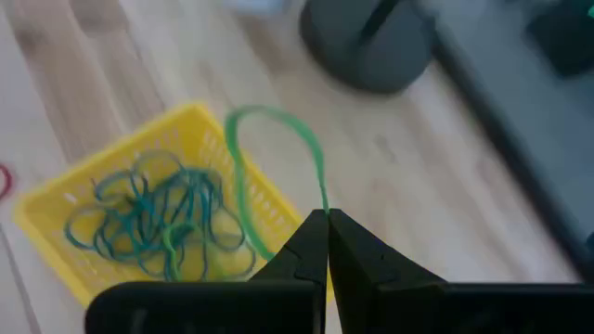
(1) Please tell me the depth of the yellow bin at [83, 199] as seen from the camera. Answer in mm. No need to be exact.
Solution: Maybe 172 millimeters.
(2) Report the depth value at pixel [218, 204]. Answer in mm. No need to be exact.
Solution: 231 millimeters from the camera.
(3) Less than 400 millimeters between the lens and pixel [223, 209]?
Solution: Yes
(4) Next, the distance between pixel [223, 209] and pixel [131, 260]. Answer in mm. No need to be exact.
Solution: That's roughly 70 millimeters.
(5) Find out if pixel [490, 126] is farther than 700 millimeters from the camera
Solution: No
(6) Tell me the distance between pixel [218, 204] and the yellow bin at [83, 199]. Answer in mm. No need to be exact.
Solution: Estimated: 86 millimeters.
(7) camera to pixel [450, 182] distance pls
Answer in mm. No need to be exact.
Solution: Looks like 322 millimeters.
(8) Ranking pixel [131, 260] and pixel [358, 160] by distance from the camera, which comes out farther?
Solution: Pixel [358, 160] is farther.
